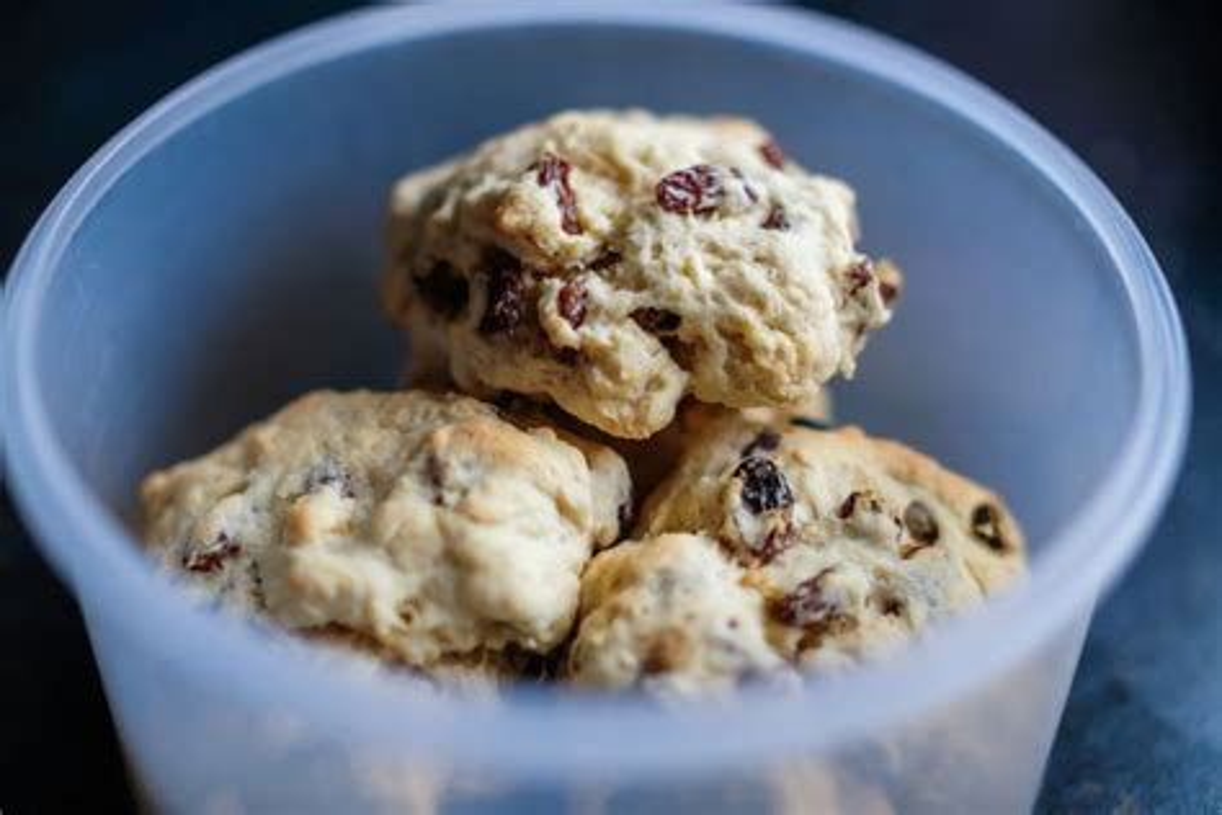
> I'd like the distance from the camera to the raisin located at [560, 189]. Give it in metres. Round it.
Seen from the camera, the raisin located at [560, 189] lies at a depth of 0.31 m.
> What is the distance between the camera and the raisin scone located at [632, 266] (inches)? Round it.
The raisin scone located at [632, 266] has a depth from the camera of 12 in.
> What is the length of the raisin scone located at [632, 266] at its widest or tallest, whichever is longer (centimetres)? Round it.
The span of the raisin scone located at [632, 266] along its longest direction is 7 cm.
